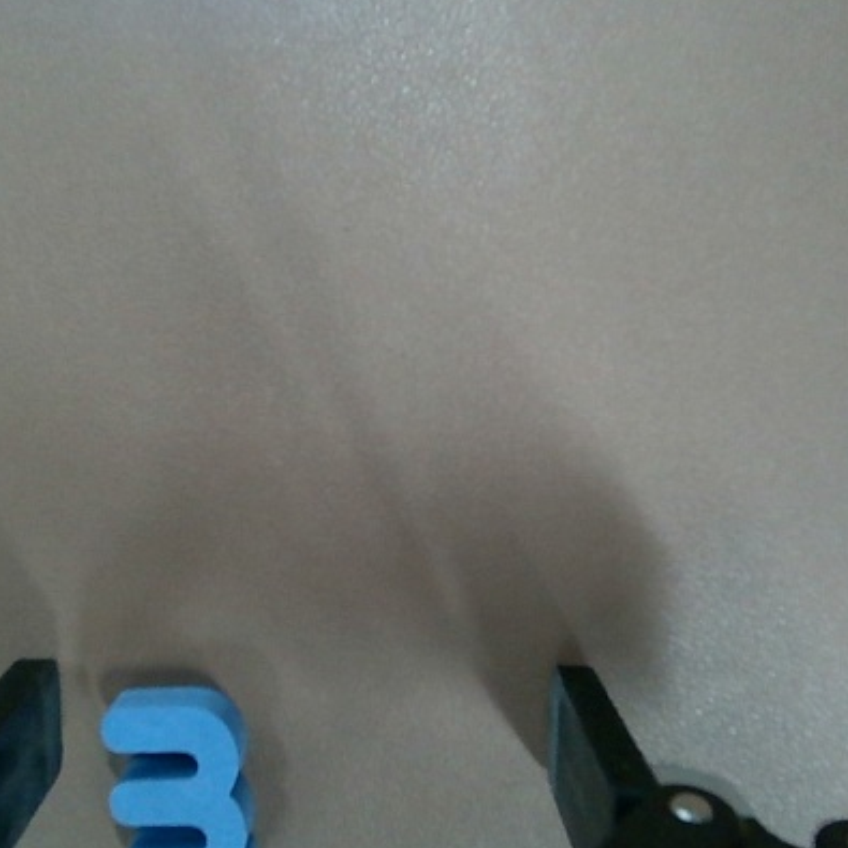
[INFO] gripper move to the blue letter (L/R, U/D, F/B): left: 2.1 cm; down: 0.9 cm; back: 1.9 cm
